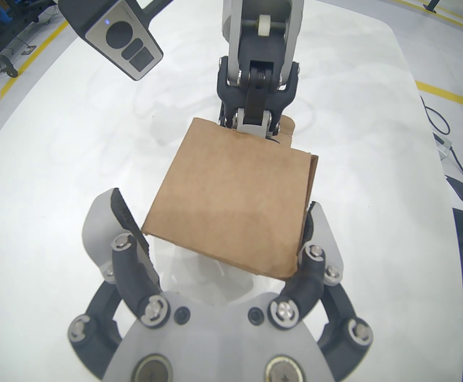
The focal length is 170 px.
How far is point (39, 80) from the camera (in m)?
0.234
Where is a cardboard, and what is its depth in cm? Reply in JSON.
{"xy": [232, 198], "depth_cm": 9.3}
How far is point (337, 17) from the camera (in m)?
0.319
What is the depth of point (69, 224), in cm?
16.5
